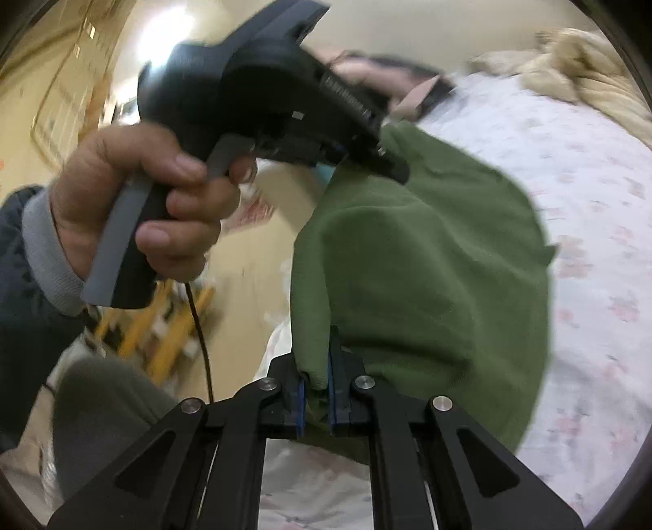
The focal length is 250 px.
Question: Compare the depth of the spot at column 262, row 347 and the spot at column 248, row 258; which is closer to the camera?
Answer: The spot at column 262, row 347

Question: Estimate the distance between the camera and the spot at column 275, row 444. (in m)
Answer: About 0.22 meters

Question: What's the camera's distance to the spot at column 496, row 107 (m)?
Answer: About 0.49 meters

